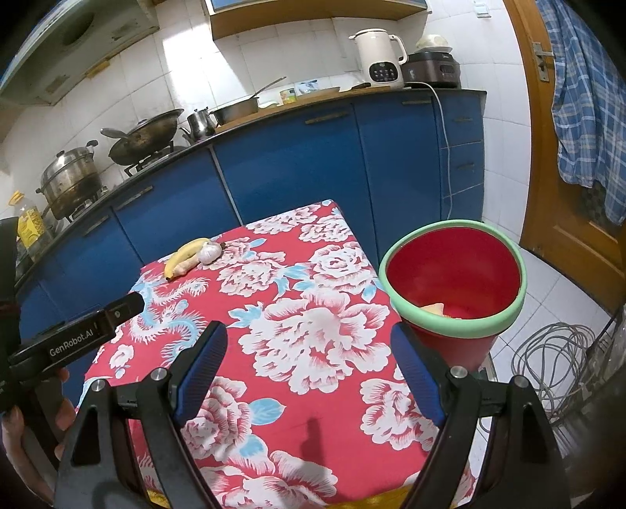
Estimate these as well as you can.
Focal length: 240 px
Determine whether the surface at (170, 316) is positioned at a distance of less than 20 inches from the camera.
Yes.
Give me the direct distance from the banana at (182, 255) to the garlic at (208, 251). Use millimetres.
About 94 millimetres, straight-line.
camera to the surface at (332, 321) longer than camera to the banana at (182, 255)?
No.
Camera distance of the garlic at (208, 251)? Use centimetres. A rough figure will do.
Depth: 47 centimetres.
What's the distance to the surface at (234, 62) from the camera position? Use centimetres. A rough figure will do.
Close to 83 centimetres.
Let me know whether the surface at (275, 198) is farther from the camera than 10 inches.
Yes.
